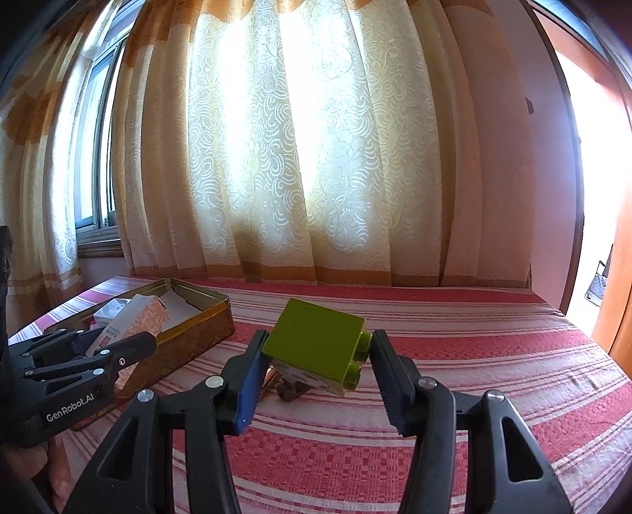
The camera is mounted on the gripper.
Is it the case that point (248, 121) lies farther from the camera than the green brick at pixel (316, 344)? yes
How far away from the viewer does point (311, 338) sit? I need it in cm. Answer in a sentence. Point (311, 338) has a depth from the camera of 10.2cm.
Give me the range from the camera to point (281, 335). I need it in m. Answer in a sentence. The distance between the lens and point (281, 335) is 0.104m.
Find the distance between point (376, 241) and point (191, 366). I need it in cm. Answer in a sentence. The vector from point (376, 241) to point (191, 366) has a length of 37.0cm.
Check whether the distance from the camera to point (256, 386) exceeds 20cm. no
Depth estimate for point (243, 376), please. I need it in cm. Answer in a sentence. In this image, the depth of point (243, 376) is roughly 7.8cm.
